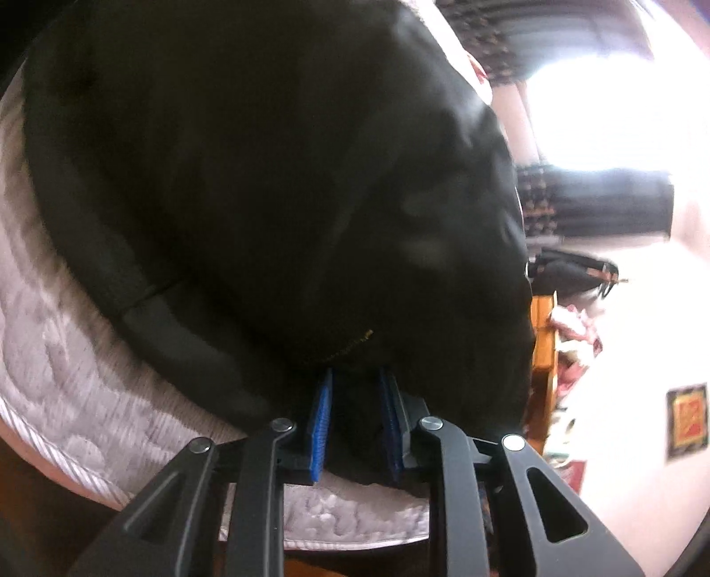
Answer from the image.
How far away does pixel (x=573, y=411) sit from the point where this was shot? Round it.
I'd say 163 centimeters.

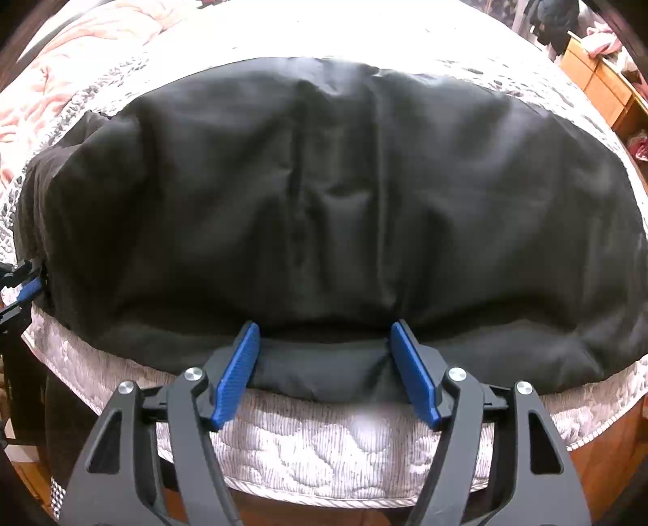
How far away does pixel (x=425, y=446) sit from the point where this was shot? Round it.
I'd say 10 centimeters.

